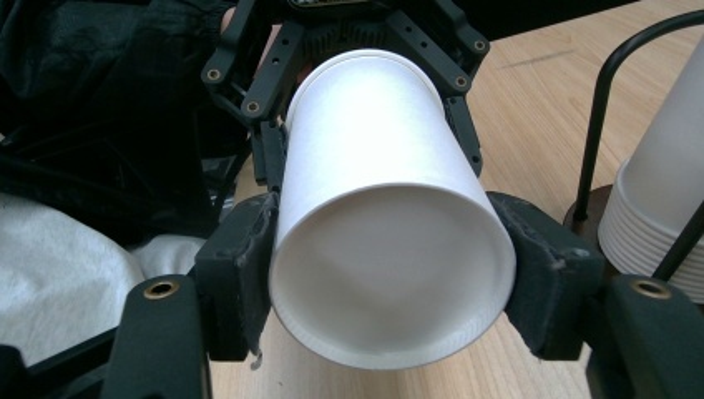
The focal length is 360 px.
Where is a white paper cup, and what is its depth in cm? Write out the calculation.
Position in the image: (392, 271)
Opposite edges: (273, 265), (470, 167)
Size in the image = sqrt((470 - 273)^2 + (265 - 167)^2) = 220 px
Physical size: about 4.8 cm
Distance from the camera = focal length * physical size / size in the image = 360 * 4.8 / 220 = 7.9 cm
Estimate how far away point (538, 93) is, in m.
0.366
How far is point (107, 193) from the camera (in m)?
0.313
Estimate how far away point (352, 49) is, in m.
0.172
